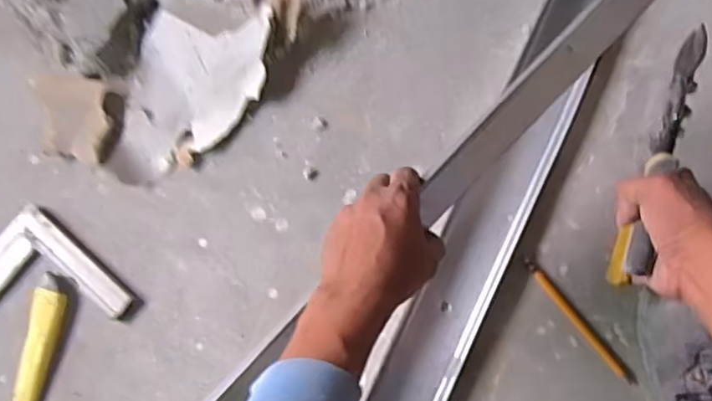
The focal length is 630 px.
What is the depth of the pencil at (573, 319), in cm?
64.5
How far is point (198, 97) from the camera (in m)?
0.67
